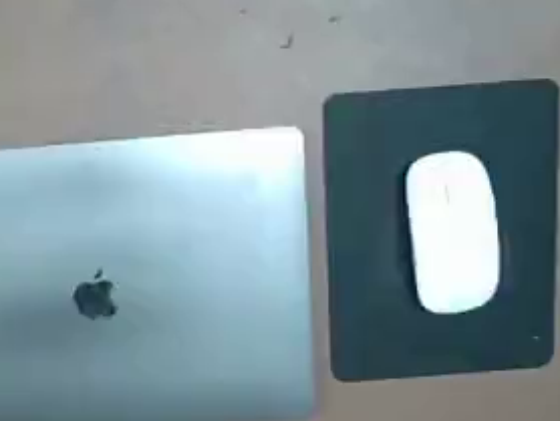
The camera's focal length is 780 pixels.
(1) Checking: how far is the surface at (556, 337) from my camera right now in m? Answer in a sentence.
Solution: The camera is separated from the surface at (556, 337) by 0.601 meters.
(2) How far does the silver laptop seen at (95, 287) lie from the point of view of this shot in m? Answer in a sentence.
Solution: The z-distance from the camera to the silver laptop seen at (95, 287) is 0.540 meters.
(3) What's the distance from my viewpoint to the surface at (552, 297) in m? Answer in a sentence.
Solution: The camera sees the surface at (552, 297) at a depth of 0.595 meters.
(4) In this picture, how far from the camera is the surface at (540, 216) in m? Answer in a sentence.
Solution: Relative to the camera, the surface at (540, 216) sits at a depth of 0.584 meters.
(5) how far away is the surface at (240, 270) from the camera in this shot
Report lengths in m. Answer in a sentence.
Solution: In camera coordinates, the surface at (240, 270) has a depth of 0.555 meters.
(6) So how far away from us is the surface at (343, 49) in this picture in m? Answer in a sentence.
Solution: The estimated depth of the surface at (343, 49) from the camera is 0.546 meters.
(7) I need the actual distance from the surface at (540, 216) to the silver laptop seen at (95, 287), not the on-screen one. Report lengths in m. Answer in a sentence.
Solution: The straight-line distance between the surface at (540, 216) and the silver laptop seen at (95, 287) is 0.320 meters.
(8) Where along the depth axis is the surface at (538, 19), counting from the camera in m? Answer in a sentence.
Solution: In this image, the depth of the surface at (538, 19) is roughly 0.563 meters.
